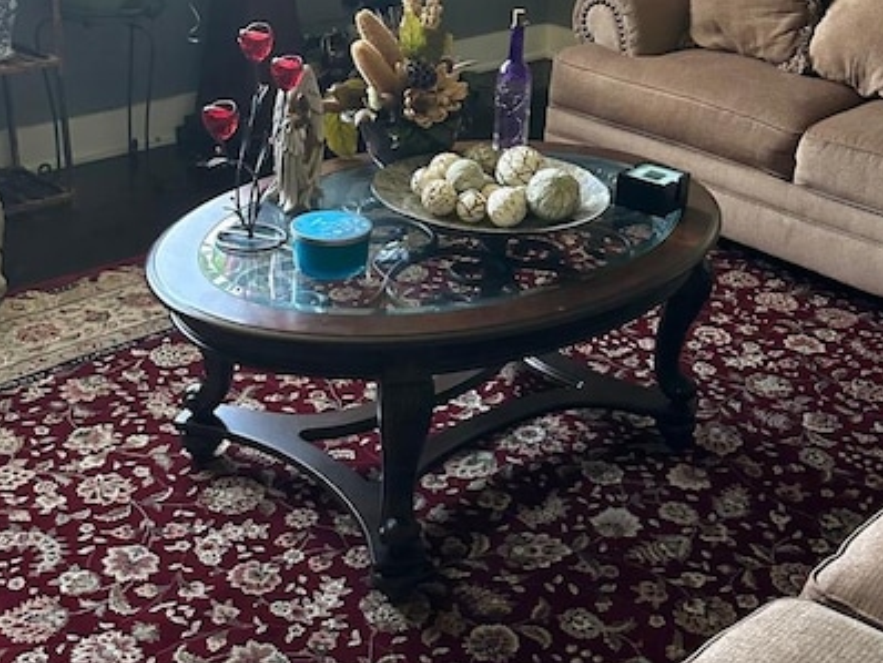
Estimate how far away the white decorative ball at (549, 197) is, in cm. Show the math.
Opposite edges: (552, 168), (552, 225)
True span ≈ 10.3 cm
Span in the image = 225 - 168 = 57 px
Focal length ≈ 1330 px
Distance from the camera = focal length * true span / span in the image = 1330 * 10.3 / 57 = 240.3 cm
